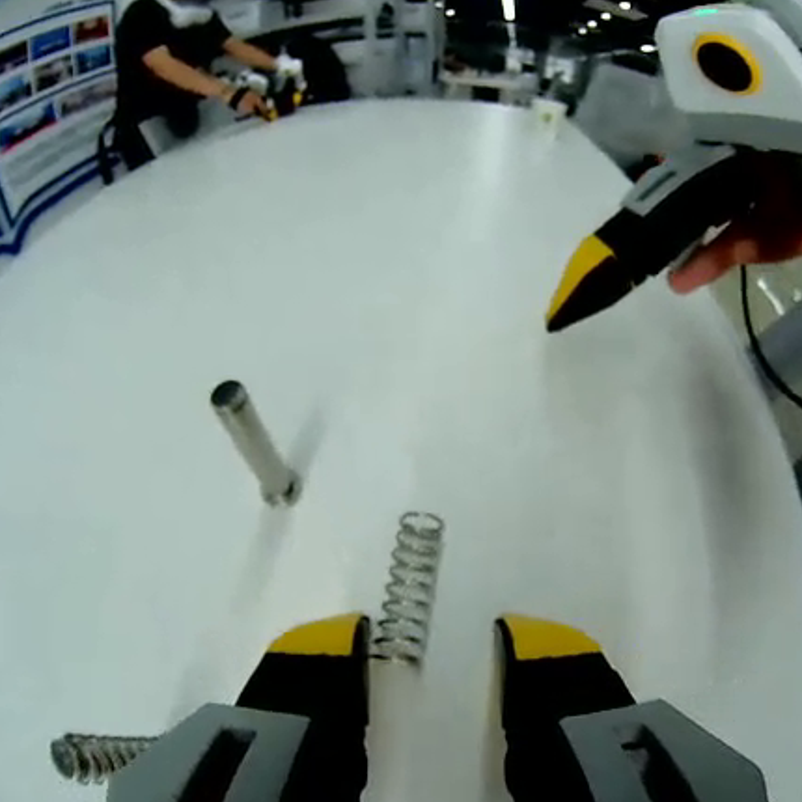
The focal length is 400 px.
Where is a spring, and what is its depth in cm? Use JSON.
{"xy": [411, 588], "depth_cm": 12.8}
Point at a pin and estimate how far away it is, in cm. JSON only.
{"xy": [254, 444], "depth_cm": 11.7}
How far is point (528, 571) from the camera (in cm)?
13.1
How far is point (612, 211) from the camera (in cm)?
34.8
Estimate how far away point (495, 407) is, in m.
0.176
